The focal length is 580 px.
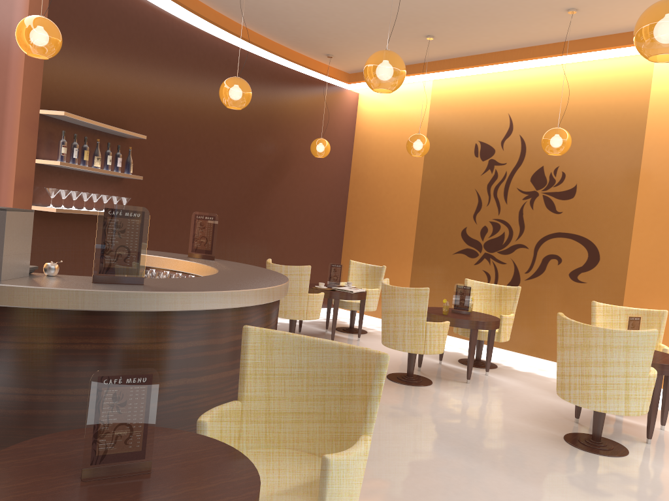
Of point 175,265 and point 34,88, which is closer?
point 175,265

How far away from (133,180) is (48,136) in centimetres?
132

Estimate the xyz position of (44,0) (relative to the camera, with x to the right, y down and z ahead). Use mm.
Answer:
(-2583, -2233, 5164)

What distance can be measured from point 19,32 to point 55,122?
4.97 ft

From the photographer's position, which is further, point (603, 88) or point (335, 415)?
point (603, 88)

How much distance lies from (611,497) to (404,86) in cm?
696

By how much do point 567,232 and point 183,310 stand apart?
5628mm

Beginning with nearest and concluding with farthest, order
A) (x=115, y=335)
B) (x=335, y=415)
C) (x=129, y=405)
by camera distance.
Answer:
(x=129, y=405), (x=335, y=415), (x=115, y=335)

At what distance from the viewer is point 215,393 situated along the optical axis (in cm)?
330

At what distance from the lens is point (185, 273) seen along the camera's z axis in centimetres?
490

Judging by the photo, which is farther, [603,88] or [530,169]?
[530,169]

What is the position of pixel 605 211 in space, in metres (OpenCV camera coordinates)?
(3.25, -0.47, 6.94)

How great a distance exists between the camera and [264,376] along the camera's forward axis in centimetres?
271

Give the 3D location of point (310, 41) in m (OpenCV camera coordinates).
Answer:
(-0.33, -2.88, 7.97)

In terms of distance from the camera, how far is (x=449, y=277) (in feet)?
27.7

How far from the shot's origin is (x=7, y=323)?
2683 mm

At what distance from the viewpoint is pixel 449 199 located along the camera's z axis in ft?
27.9

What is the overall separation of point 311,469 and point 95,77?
4.90m

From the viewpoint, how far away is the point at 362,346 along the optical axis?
7518 millimetres

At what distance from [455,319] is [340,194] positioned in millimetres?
4230

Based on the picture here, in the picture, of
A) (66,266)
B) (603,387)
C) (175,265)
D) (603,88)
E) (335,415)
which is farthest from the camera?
(603,88)

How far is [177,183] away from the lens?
285 inches

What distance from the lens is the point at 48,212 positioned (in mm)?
5453
